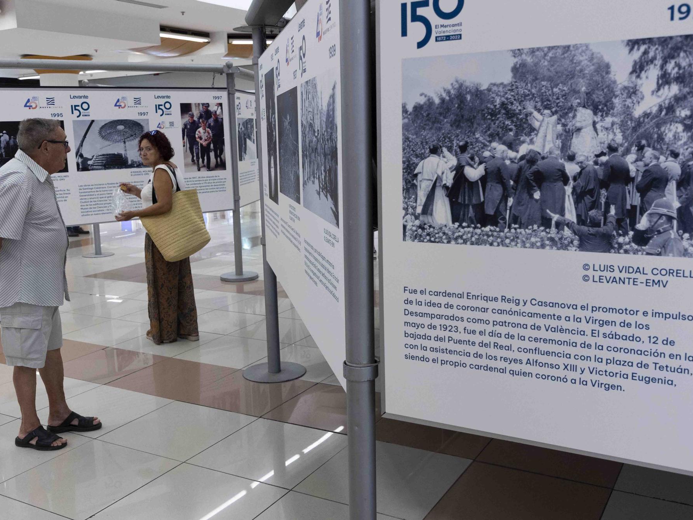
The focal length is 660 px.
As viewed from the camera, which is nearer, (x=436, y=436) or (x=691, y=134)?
(x=691, y=134)

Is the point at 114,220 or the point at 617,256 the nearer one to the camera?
the point at 617,256

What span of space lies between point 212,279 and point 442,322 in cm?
650

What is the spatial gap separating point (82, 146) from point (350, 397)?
17.8ft

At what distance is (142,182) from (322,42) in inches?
203

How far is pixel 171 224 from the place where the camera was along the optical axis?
190 inches

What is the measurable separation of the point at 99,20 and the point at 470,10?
12.1 metres

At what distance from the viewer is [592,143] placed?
1.20m

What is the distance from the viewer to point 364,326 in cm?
162

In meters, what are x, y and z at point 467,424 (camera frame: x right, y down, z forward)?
(0.28, 0.37, 1.49)

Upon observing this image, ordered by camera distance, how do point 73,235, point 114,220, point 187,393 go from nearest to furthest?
1. point 187,393
2. point 114,220
3. point 73,235

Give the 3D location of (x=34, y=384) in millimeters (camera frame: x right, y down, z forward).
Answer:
(-1599, 639, 3337)

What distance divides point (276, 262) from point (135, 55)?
535 inches

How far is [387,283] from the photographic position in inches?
59.4

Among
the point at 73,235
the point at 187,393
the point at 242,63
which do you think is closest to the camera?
the point at 187,393

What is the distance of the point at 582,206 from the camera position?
1225mm

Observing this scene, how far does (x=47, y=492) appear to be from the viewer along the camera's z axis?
2897mm

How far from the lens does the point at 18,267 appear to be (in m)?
3.19

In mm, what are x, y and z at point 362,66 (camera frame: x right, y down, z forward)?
(37, -440, 1488)

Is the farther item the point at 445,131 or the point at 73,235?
the point at 73,235

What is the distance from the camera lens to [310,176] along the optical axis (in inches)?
84.1

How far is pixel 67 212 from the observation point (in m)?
6.17

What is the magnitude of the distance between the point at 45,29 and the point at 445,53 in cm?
1153
